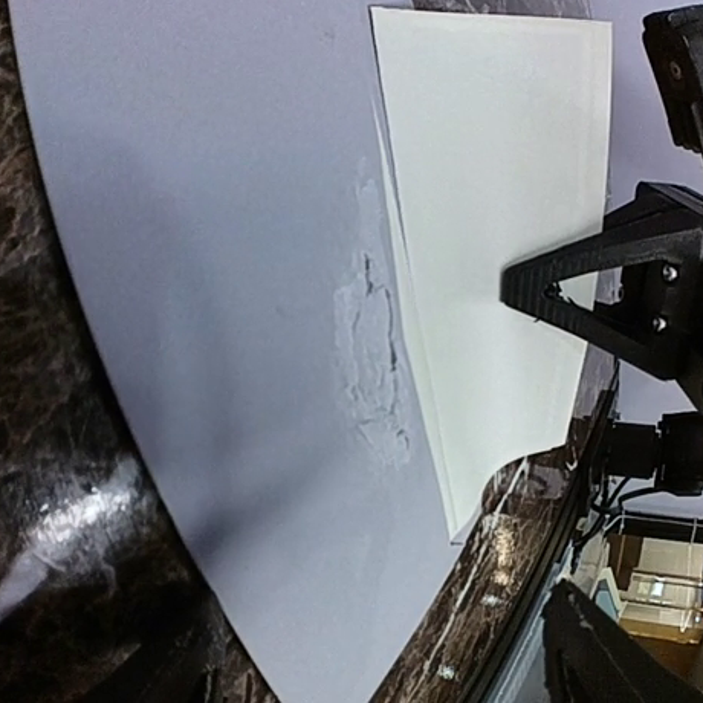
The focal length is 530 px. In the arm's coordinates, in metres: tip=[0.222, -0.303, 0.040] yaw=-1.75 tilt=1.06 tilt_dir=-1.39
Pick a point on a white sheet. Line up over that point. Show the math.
White sheet: at (497, 100)
Where the gripper would land: (271, 574)
Error right in the picture ≈ 0.086 m
Error up in the picture ≈ 0.123 m
Picture right, in the arm's axes = (cos(yaw), sin(yaw)) = (cos(-1.75), sin(-1.75)) = (-0.178, -0.984)
Picture up, in the arm's axes = (-sin(yaw), cos(yaw)) = (0.984, -0.178)
Move = error right * picture right + error up * picture up = 0.086 * (-0.178, -0.984) + 0.123 * (0.984, -0.178) = (0.106, -0.107) m
New position = tip + move = (0.222, -0.303) + (0.106, -0.107) = (0.328, -0.410) m
Length of the move = sqrt(0.106^2 + (-0.107)^2) = 0.151 m
Lined up before moving (within 0.02 m)? 0.151 >= 0.02, so no
